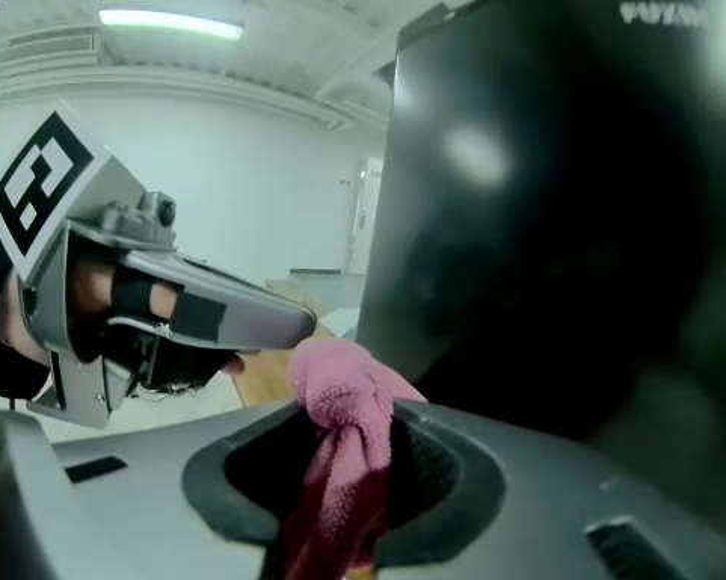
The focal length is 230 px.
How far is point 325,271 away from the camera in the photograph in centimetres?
373.8

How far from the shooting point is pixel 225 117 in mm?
2169

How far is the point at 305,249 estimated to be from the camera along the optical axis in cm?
341.4

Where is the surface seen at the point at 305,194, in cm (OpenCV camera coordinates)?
(-83.4, -142.7, 315.3)

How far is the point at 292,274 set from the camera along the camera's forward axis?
339.0 cm

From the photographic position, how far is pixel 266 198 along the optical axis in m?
2.826

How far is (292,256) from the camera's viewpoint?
130.19 inches

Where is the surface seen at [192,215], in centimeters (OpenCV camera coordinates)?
(-209.9, -93.5, 230.5)

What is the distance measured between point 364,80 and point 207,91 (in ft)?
6.171

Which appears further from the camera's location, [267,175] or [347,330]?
[267,175]

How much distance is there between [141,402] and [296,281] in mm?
2442

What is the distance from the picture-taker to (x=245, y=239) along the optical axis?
2810 mm

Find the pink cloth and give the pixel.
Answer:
[340, 394]

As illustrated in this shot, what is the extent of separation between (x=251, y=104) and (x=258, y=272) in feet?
7.505

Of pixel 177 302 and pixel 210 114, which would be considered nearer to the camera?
pixel 177 302

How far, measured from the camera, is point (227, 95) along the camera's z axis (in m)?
1.990

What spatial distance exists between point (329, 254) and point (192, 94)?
3002 mm

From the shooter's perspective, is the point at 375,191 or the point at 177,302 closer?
the point at 177,302
